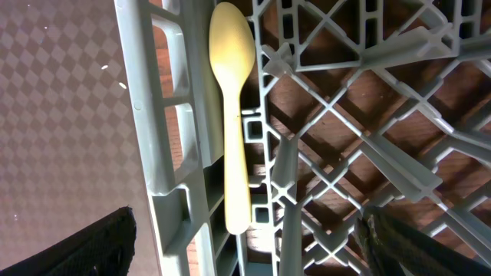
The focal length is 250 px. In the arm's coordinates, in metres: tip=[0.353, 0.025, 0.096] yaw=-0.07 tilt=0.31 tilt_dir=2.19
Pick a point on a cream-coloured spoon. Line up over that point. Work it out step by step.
Cream-coloured spoon: pixel (232, 50)
Spot straight below the gripper: (268, 162)
Error right in the image: about -0.021 m
Error up in the image: about 0.076 m
Image right, in the arm's axes = (cos(yaw), sin(yaw)) = (cos(-0.07), sin(-0.07)) = (0.998, -0.070)
Image up, in the arm's axes = (-sin(yaw), cos(yaw)) = (0.070, 0.998)
Move = error right * image right + error up * image up = -0.021 * (0.998, -0.070) + 0.076 * (0.070, 0.998) = (-0.016, 0.077) m
Goal = tip + move = (0.353, 0.025) + (-0.016, 0.077) = (0.337, 0.102) m
Length of the move = sqrt((-0.016)^2 + 0.077^2) = 0.079 m
Already lined up (within 0.02 m)? 0.079 >= 0.02, so no
